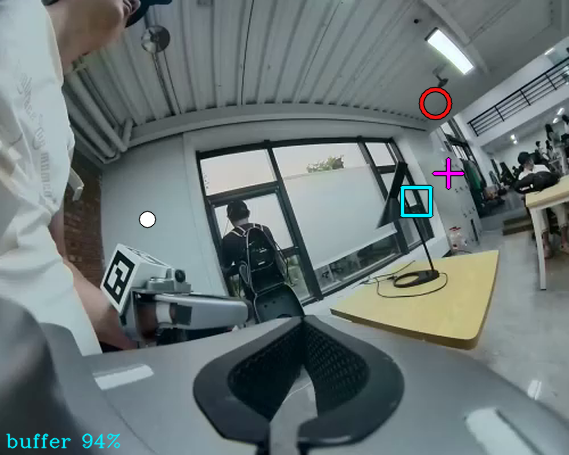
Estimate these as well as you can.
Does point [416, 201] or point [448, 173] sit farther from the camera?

point [416, 201]

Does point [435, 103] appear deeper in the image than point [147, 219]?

Yes

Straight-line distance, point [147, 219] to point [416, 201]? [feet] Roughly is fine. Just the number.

13

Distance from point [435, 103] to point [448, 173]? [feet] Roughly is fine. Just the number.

5

